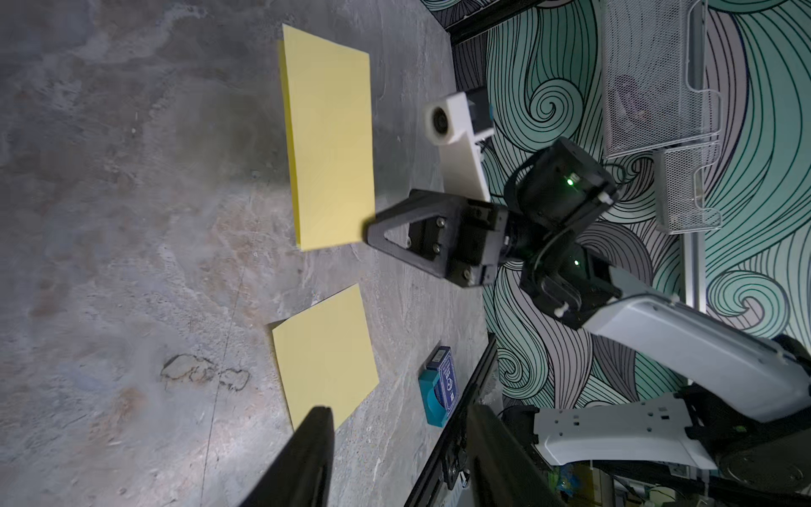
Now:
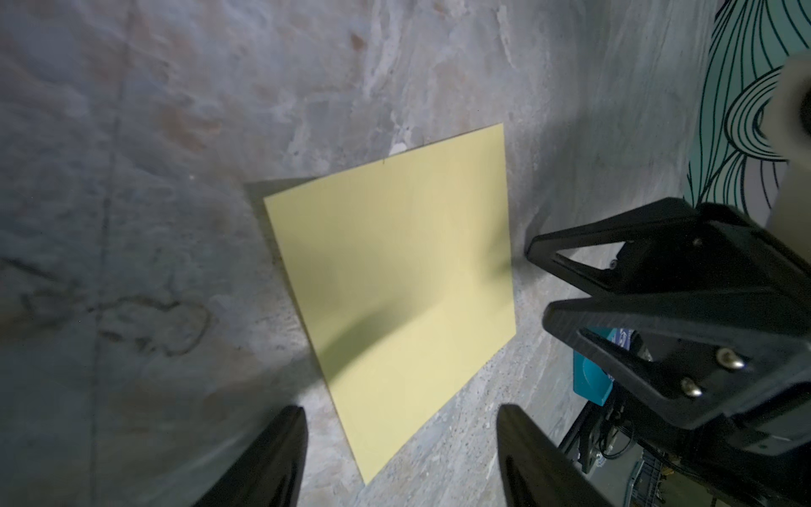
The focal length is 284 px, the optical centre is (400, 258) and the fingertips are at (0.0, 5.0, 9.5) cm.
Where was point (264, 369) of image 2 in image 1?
[264, 398]
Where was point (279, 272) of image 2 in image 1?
[272, 356]
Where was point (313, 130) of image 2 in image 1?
[285, 303]
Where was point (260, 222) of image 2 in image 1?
[268, 338]
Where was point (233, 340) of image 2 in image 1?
[255, 385]
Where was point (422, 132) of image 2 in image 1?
[323, 294]
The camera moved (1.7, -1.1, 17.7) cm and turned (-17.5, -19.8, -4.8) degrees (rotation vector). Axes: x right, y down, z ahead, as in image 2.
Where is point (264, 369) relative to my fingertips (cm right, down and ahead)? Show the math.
Same point in image 1: (264, 398)
Lens distortion: small
Corrected for the turn = (264, 398) rotated by (17.5, 19.8, 4.8) degrees = (372, 288)
Parallax in x = 372 - 264 = 108 px
Pixels from centre = 372 - 400 = -28 px
Depth = (focal length · move right - pixels from centre · move ahead) / parallax = (284 · 1.7 - (-28) · 17.7) / 108 = (482.8 - (-495.6)) / 108 = 978.4 / 108 = 9.1 cm
Right of the camera ≈ -4.3 cm
Down from the camera ≈ 3.3 cm
From the fingertips = (right, down, depth) - fingertips = (-4.3, 3.3, 9.1) - (0.0, 5.0, 9.5) = (-4.3, -1.7, -0.4) cm
Between the fingers? maybe
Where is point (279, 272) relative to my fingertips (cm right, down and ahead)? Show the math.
Same point in image 1: (272, 356)
Lens distortion: small
Corrected for the turn = (272, 356) rotated by (17.5, 19.8, 4.8) degrees = (378, 255)
Parallax in x = 378 - 279 = 99 px
Pixels from centre = 378 - 400 = -22 px
Depth = (focal length · move right - pixels from centre · move ahead) / parallax = (284 · 1.7 - (-22) · 17.7) / 99 = (482.8 - (-389.4)) / 99 = 872.2 / 99 = 8.8 cm
Right of the camera = (x - centre x) · depth / focal length = (279 - 400) · 8.8 / 284 = -3.7 cm
Down from the camera = (y - centre y) · depth / focal length = (272 - 258) · 8.8 / 284 = 0.4 cm
From the fingertips = (right, down, depth) - fingertips = (-3.7, 0.4, 8.8) - (0.0, 5.0, 9.5) = (-3.7, -4.6, -0.7) cm
Between the fingers? no
